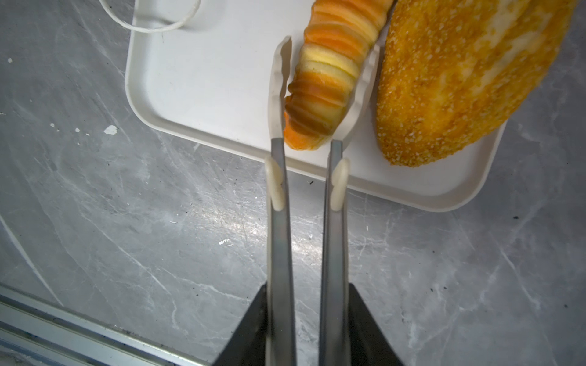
Find the distance between point 510,208 and the camera. Report lengths in m. about 0.173 meters
From the camera, how far is the ridged loaf near 330,72, in m? about 0.142 meters
Which object lies further away from the lens, the seeded loaf near 459,72 or point 71,308? point 71,308
Give me the depth of point 534,286. Report lengths in m. about 0.178 meters
Estimate, in the real 3D scene, the distance from point 534,286 to the seeded loaf near 459,72. Report lengths in m. about 0.193 meters
